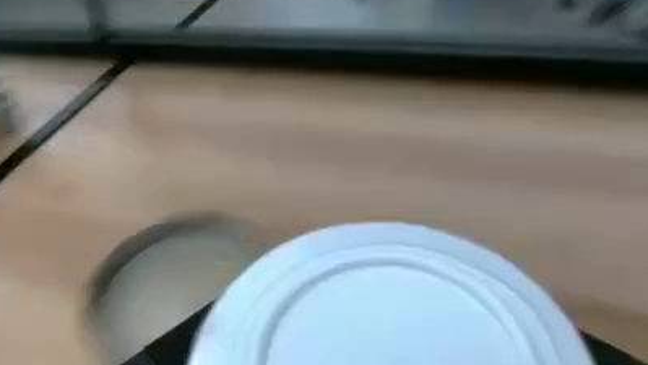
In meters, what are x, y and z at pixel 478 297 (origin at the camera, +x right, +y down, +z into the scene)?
(0.019, 0.014, 0.065)

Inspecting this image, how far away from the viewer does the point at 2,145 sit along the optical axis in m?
0.31

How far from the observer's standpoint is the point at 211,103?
1.040 feet

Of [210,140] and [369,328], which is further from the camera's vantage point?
[210,140]

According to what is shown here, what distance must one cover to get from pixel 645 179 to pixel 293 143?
0.16 meters

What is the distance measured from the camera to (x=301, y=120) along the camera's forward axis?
0.29 metres

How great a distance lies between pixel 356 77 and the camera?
0.32 meters

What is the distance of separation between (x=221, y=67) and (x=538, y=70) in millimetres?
193

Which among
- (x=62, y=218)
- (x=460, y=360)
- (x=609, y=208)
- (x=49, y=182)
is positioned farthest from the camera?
(x=49, y=182)

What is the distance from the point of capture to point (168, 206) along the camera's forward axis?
250 millimetres

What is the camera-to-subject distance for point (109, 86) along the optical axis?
1.144 feet

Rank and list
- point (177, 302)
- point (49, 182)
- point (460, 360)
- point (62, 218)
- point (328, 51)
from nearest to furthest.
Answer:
1. point (460, 360)
2. point (177, 302)
3. point (62, 218)
4. point (49, 182)
5. point (328, 51)

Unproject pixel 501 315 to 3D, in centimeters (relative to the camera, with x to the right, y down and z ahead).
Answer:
(2.2, 1.6, 6.3)

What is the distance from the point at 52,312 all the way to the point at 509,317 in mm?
201

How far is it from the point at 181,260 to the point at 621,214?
170mm

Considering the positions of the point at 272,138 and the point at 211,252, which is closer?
the point at 211,252

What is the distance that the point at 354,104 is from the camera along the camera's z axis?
29.4cm

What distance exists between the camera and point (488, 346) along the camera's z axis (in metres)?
0.06

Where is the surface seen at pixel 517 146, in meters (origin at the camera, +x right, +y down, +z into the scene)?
(0.091, -0.016, 0.248)

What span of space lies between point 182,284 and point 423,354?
125 mm

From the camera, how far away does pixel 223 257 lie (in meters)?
0.18
